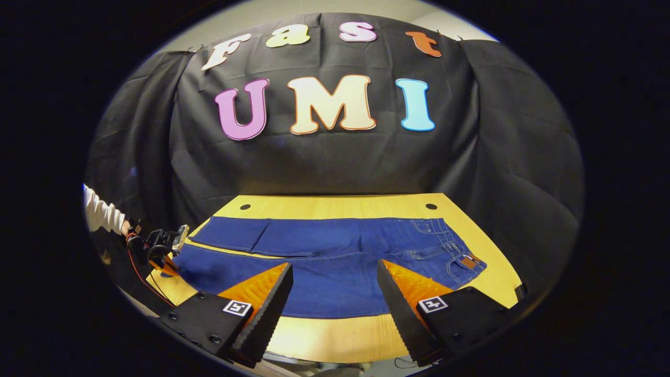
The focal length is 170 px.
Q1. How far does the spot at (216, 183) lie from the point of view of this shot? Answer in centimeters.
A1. 69.6 cm or so.

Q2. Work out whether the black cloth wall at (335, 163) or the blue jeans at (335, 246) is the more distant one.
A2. The black cloth wall is the more distant one.

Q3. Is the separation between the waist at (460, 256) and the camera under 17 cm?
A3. No.

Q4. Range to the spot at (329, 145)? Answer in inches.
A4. I'd estimate 25.9 in.

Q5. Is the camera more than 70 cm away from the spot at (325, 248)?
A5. No.

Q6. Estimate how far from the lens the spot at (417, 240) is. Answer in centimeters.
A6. The depth is 46.0 cm.

